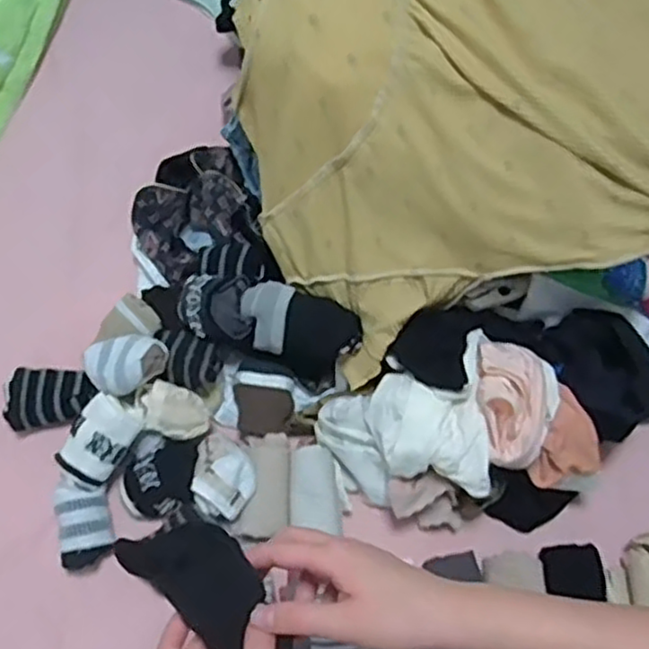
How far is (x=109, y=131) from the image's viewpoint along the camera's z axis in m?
0.890

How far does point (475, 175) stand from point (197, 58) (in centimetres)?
47.5

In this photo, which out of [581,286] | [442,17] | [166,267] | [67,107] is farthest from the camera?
[67,107]

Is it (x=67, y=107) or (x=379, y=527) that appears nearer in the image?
(x=379, y=527)

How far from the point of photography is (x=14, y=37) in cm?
89.7

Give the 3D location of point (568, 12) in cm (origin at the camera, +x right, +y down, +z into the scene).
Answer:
(19.8, -25.3, 60.4)

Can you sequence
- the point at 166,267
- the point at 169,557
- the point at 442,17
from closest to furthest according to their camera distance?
the point at 169,557
the point at 442,17
the point at 166,267

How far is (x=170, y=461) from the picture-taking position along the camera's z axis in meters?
0.716

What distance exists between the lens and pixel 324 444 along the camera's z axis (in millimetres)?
741

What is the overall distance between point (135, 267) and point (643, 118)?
0.534m

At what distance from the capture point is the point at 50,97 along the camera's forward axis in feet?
2.944

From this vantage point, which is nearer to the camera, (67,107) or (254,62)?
(254,62)

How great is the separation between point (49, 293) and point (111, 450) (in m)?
0.217

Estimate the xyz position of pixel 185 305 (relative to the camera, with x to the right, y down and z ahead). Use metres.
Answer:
(-0.143, -0.019, 0.732)

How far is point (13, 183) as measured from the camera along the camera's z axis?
85.1cm

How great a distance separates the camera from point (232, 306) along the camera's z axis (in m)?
0.717

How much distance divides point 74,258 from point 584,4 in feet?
1.880

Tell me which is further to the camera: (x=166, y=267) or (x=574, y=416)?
(x=166, y=267)

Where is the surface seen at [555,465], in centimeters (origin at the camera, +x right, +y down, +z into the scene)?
(22.5, 13.8, 70.8)

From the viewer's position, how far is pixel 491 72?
2.004ft

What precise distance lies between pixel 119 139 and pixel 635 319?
632 millimetres

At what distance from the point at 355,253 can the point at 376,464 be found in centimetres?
21.3

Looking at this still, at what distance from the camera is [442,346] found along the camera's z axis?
704 mm
